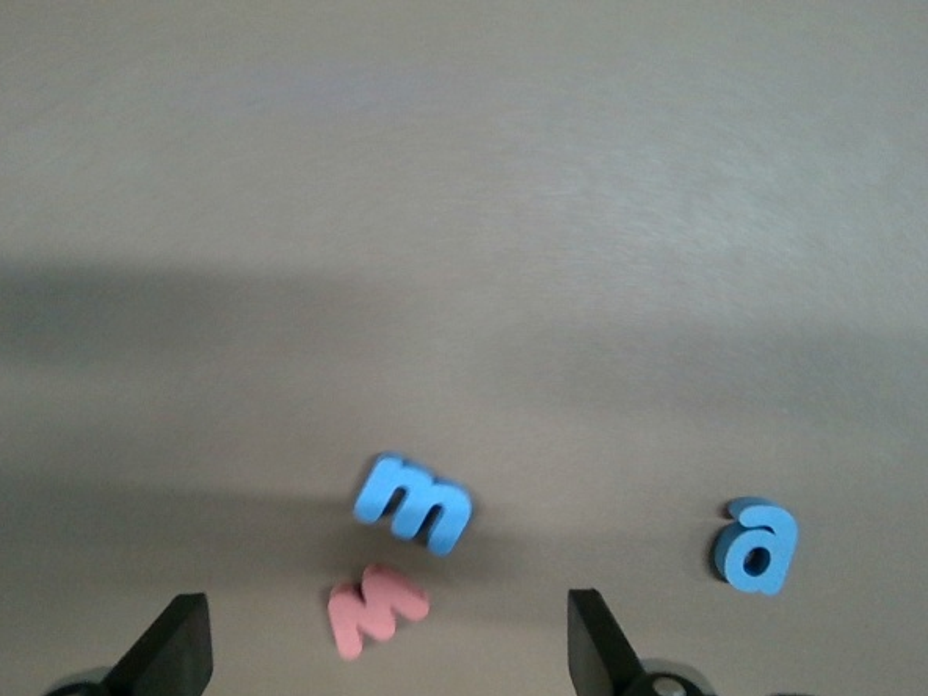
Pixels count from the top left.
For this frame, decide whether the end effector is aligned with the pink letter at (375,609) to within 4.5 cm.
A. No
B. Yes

B

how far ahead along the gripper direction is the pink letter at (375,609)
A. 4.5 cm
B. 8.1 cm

A

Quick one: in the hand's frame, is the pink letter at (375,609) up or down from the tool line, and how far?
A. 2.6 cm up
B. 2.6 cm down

B

